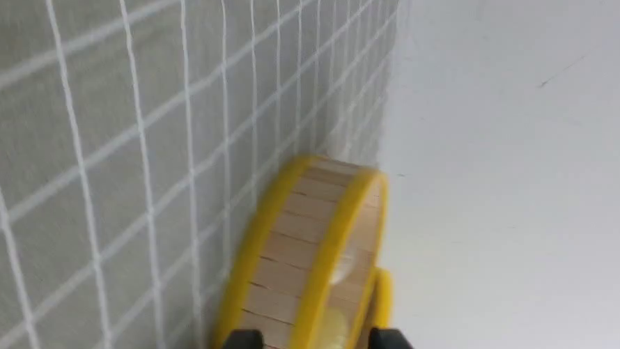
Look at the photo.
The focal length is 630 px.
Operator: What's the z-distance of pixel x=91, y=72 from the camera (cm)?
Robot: 23 cm
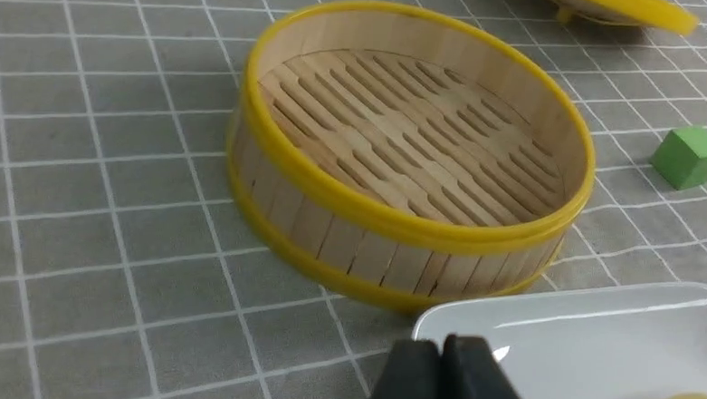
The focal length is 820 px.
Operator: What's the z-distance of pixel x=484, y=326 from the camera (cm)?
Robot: 44 cm
